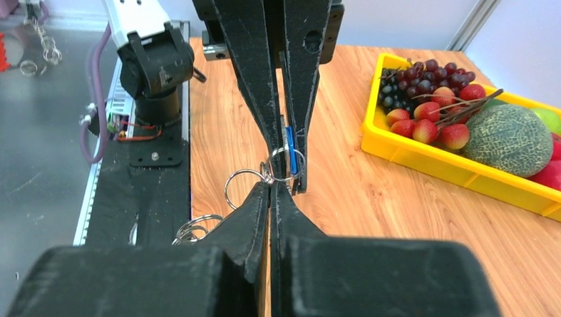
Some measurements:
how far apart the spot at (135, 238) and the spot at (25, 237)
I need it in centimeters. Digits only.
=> 12.0
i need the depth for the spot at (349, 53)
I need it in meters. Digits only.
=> 0.717
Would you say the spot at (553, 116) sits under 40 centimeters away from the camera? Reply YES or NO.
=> NO
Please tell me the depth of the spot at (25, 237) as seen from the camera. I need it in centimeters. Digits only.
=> 33.4
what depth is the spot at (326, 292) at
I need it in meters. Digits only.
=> 0.031
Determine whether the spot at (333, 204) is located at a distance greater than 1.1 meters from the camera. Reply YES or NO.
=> NO
